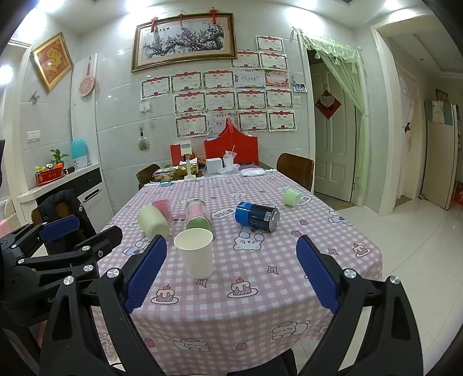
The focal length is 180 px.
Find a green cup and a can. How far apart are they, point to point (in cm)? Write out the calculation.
Green cup: pixel (291, 196), depth ~ 57.5 cm
Can: pixel (249, 214), depth ~ 46.9 cm
Difference in the image plane ~ 16.0 cm
Depth difference = 57.5 - 46.9 = 10.6 cm
Distance = sqrt(difference in the image plane**2 + depth difference**2) = sqrt(16.0**2 + 10.6**2) = 19.2 cm
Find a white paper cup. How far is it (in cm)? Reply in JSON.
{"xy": [193, 243], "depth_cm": 34.6}
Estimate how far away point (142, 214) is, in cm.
46.5
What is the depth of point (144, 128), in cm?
138.4
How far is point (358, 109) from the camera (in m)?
1.568
